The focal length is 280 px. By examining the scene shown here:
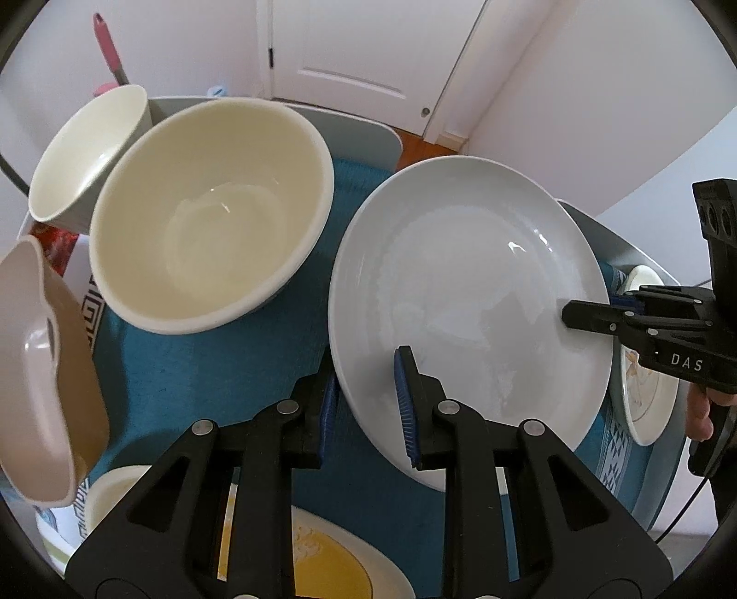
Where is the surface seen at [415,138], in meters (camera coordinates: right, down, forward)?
(0.199, -0.686, 1.072)

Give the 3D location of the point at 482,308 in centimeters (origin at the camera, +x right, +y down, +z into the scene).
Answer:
(6.8, 0.6, 16.1)

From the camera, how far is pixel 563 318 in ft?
0.549

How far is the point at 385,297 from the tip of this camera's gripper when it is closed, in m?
0.040

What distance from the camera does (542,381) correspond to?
5.94 inches

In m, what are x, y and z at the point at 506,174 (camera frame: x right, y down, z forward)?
(0.090, -0.081, 0.159)

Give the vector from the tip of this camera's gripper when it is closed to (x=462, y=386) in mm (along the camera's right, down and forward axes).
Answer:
(50, 13, 10)

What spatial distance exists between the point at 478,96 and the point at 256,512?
3.669 ft

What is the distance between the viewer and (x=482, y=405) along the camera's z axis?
0.140 meters

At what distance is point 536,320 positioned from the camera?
0.167m

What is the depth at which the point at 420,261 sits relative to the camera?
0.159 m

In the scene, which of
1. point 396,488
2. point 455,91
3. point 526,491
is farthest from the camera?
point 455,91

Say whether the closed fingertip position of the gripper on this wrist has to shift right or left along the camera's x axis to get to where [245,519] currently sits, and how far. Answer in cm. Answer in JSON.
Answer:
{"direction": "left", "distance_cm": 2.5}

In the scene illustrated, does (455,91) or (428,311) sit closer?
(428,311)

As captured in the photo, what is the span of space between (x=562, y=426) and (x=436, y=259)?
136mm

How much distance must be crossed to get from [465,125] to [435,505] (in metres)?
1.147

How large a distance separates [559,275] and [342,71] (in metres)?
1.149

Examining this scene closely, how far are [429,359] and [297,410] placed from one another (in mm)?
84

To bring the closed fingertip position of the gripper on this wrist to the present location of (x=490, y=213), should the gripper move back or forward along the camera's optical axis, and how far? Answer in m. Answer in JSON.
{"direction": "forward", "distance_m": 0.042}

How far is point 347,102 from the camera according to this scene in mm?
1012

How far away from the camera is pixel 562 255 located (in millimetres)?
175

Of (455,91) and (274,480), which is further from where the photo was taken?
(455,91)

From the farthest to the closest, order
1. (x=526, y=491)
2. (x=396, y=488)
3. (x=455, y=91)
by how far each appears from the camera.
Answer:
(x=455, y=91), (x=396, y=488), (x=526, y=491)

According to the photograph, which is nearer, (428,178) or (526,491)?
(526,491)

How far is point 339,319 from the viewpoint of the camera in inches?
4.67

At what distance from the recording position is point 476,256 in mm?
168

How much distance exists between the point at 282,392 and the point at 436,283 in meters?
0.104
